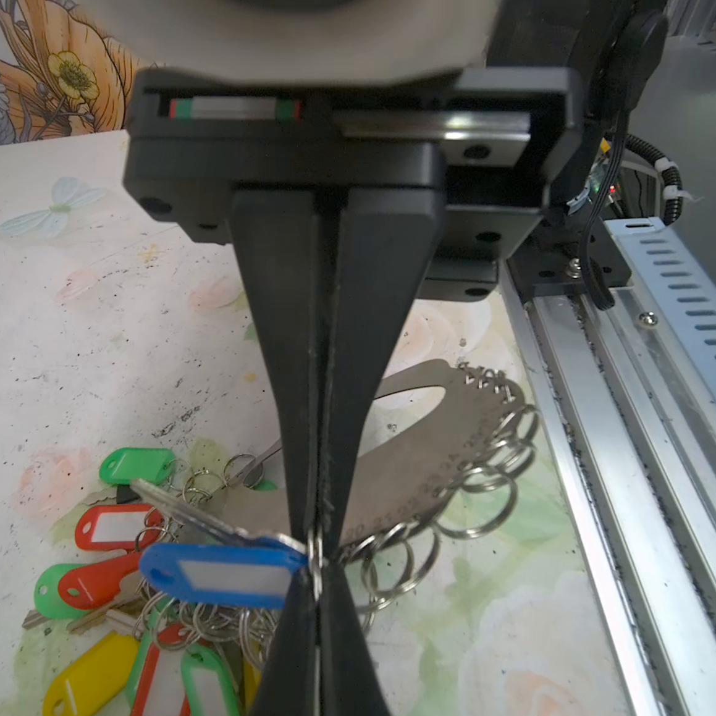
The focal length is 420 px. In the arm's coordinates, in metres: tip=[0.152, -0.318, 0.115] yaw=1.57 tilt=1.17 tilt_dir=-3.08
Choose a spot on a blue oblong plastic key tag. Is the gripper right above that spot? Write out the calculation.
Blue oblong plastic key tag: pixel (222, 574)
Going straight down, the gripper lands at: (355, 658)
Gap right in the image: about -0.022 m
Gap up in the image: about 0.005 m
Image right, in the arm's axes = (cos(yaw), sin(yaw)) = (cos(1.57), sin(1.57)) = (0.001, 1.000)
Image up, in the arm's axes = (-sin(yaw), cos(yaw)) = (-1.000, 0.001)
Move = gap right * image right + gap up * image up = -0.022 * (0.001, 1.000) + 0.005 * (-1.000, 0.001) = (-0.005, -0.022) m
Target = tip + move = (0.152, -0.318) + (-0.005, -0.022) = (0.147, -0.340) m
Distance to move = sqrt((-0.005)^2 + (-0.022)^2) = 0.023 m
Lined up (within 0.02 m)? 0.023 >= 0.02, so no
